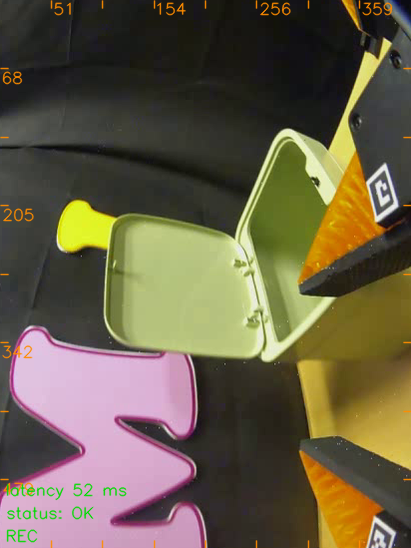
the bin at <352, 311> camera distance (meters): 0.252
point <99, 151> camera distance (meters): 0.800
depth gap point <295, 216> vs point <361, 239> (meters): 0.316
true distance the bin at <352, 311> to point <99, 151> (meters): 0.807
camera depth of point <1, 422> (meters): 0.292
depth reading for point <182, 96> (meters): 0.791
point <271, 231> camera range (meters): 0.436
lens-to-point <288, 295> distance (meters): 0.415
